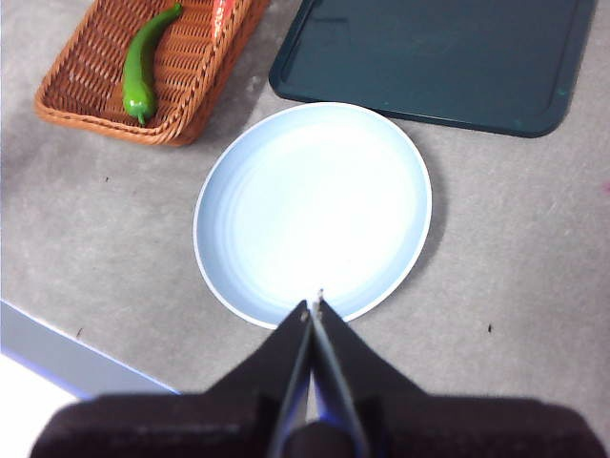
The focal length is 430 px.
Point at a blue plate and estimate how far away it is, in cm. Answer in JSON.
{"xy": [314, 212], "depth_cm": 36.8}
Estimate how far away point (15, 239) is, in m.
0.46
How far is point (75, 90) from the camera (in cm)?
47.1
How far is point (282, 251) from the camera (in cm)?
36.4
